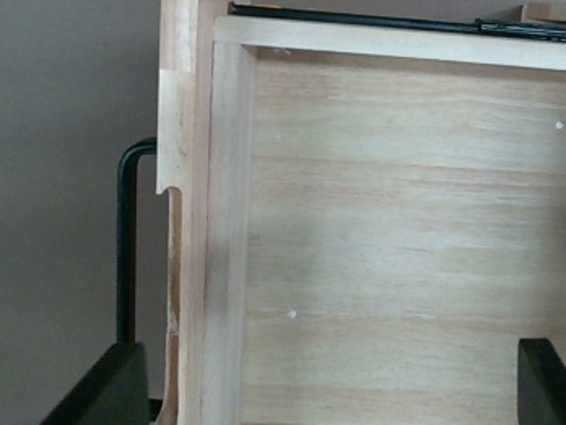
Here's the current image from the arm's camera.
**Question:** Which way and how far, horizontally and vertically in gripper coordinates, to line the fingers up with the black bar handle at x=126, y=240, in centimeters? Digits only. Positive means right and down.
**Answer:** [-12.7, 4.7]

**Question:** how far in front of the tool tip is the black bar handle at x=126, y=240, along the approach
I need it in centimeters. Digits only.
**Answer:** 18.5

